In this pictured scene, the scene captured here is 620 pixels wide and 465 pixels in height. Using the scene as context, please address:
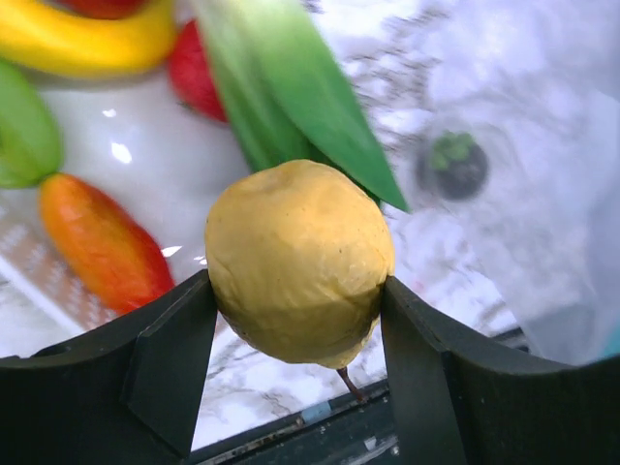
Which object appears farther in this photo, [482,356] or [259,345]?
[259,345]

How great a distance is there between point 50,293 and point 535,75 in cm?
58.0

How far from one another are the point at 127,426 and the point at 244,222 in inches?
2.53

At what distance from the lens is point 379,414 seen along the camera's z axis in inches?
17.65

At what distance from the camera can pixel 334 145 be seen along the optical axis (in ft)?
0.64

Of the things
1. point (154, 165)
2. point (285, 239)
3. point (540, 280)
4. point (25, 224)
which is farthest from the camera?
point (540, 280)

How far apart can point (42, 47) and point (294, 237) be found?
171 mm

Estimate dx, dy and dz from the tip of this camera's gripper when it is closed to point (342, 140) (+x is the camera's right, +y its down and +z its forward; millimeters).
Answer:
(22, -69, 48)

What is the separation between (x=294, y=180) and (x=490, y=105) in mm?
425

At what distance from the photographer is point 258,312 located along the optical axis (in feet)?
0.40

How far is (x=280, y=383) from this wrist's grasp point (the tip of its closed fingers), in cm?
25.0

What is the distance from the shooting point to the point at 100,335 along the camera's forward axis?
8.4 cm

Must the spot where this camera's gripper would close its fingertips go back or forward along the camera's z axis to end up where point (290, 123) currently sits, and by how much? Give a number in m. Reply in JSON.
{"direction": "forward", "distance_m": 0.042}

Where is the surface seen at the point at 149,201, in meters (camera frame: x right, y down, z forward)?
(-0.119, -0.026, 0.275)

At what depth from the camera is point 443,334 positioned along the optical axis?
8.7cm

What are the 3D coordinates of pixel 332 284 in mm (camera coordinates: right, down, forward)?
(6, 15, 119)

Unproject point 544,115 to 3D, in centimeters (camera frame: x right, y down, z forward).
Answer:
(32.5, -17.0, 52.5)

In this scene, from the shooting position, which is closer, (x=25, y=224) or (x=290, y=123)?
(x=290, y=123)

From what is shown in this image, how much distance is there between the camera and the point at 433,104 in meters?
0.41

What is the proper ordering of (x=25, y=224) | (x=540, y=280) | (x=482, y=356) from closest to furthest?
(x=482, y=356)
(x=25, y=224)
(x=540, y=280)

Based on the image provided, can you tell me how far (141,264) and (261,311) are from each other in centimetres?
13.7

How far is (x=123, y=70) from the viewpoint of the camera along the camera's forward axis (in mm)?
216

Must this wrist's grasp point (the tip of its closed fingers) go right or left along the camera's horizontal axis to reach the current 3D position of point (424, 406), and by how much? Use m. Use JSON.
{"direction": "right", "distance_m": 0.032}

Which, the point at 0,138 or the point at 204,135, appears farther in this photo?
the point at 204,135

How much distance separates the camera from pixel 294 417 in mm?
384

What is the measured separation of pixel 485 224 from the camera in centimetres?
49.4

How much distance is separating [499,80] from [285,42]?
0.38m
